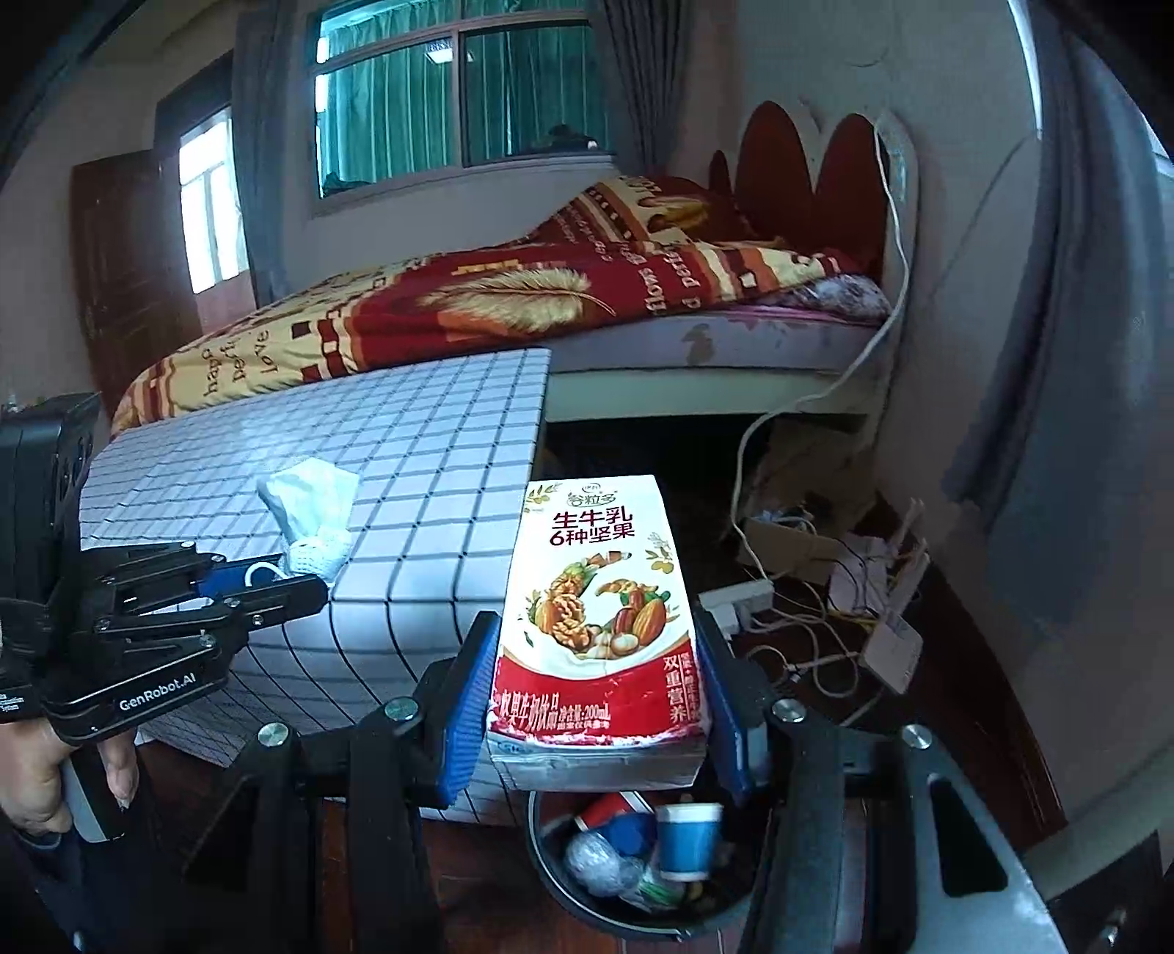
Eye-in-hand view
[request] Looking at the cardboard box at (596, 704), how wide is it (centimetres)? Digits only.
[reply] 5
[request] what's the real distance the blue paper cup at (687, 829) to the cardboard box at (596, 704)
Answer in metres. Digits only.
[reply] 0.40
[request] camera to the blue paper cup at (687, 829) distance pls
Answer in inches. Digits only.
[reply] 14
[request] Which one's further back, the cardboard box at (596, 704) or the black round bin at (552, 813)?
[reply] black round bin
